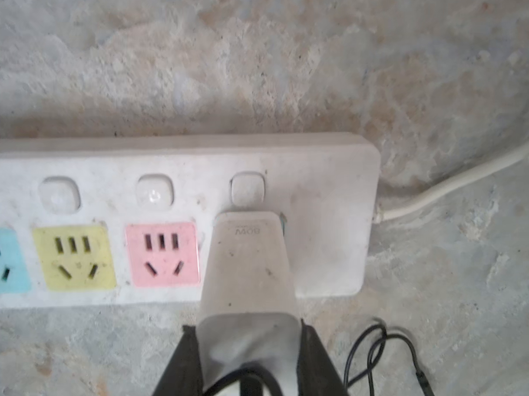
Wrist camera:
Where does the pastel power strip sit, left or right, with respect to the gripper? Answer: left
how far ahead of the gripper tips is the pastel power strip along its axis
Use mm. Leave out the unit. Answer: 37
Quick one: in the hand's frame, is the pastel power strip up or down from the tool line, and how far, in mm? Answer: up 16
